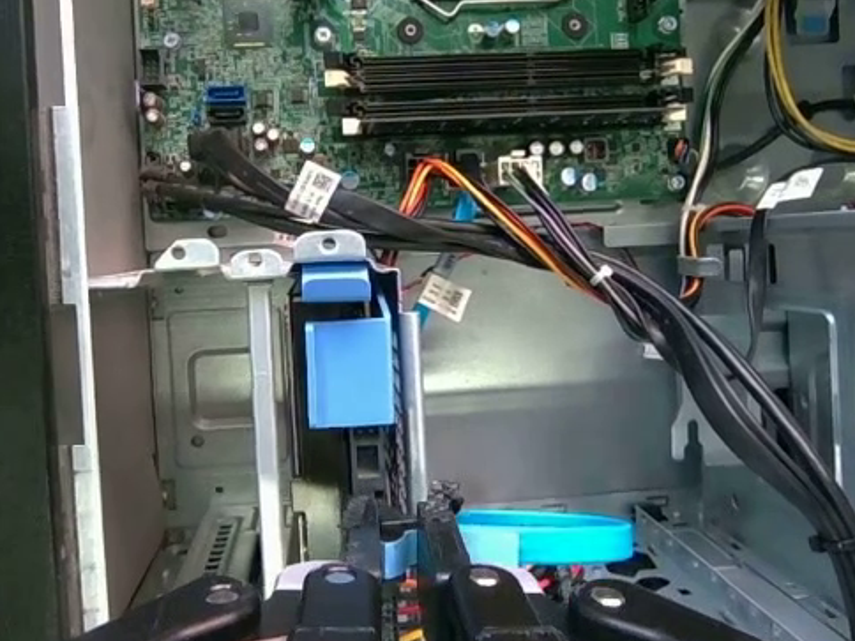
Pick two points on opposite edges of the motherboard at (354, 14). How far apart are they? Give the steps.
Real size ≈ 24.6 cm
Edges: (138, 14), (679, 14)
Size in pixels = 679 - 138 = 541 px
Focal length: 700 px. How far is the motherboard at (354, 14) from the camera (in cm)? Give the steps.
Distance from the camera = focal length * real size / size in pixels = 700 * 24.6 / 541 = 31.8 cm
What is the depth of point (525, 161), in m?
0.29
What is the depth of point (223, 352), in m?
0.32
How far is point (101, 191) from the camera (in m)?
0.24
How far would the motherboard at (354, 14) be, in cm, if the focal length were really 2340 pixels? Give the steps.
Distance from the camera = focal length * real size / size in pixels = 2340 * 24.6 / 541 = 106.4 cm
